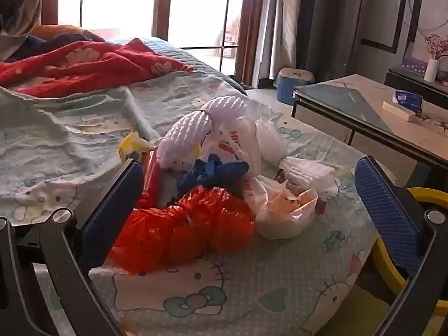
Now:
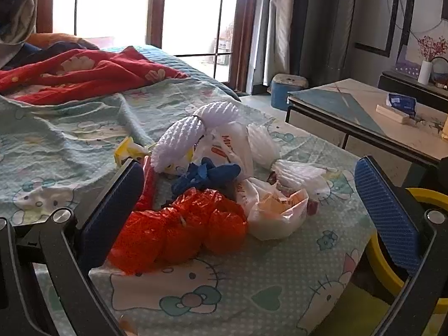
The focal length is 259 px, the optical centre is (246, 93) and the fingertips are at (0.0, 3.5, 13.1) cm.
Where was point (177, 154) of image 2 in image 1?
[184, 150]
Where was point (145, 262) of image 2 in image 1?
[149, 262]
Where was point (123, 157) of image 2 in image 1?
[127, 152]
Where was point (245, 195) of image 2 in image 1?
[253, 193]
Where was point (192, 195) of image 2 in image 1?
[199, 193]
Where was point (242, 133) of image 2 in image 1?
[250, 129]
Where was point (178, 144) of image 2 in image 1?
[185, 140]
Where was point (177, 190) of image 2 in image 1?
[183, 187]
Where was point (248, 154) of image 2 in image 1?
[256, 151]
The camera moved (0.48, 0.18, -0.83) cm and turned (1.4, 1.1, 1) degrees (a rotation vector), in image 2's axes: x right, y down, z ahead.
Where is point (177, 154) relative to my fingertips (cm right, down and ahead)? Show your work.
Same point in image 1: (184, 150)
Lens distortion: small
Corrected for the turn = (184, 150) rotated by (-1.4, -1.1, -1) degrees = (179, 158)
Parallax in y = 158 − 154 = 4 px, too small to triangulate
Estimated depth ≈ 27.6 cm
Right of the camera ≈ -7.7 cm
Down from the camera ≈ 6.8 cm
Offset = (right, down, depth) − fingertips = (-7.7, 6.8, 27.6) − (0.0, 3.5, 13.1) = (-7.7, 3.3, 14.5) cm
Would the fingertips close on that exact spot? no
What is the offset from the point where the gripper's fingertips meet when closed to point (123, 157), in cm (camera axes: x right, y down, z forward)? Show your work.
Same point in image 1: (127, 152)
Lens distortion: too large to triangulate
Estimated depth ≈ 32.1 cm
Right of the camera ≈ -17.0 cm
Down from the camera ≈ 8.8 cm
Offset = (right, down, depth) − fingertips = (-17.0, 8.8, 32.1) − (0.0, 3.5, 13.1) = (-17.0, 5.3, 19.0) cm
Would the fingertips close on that exact spot? no
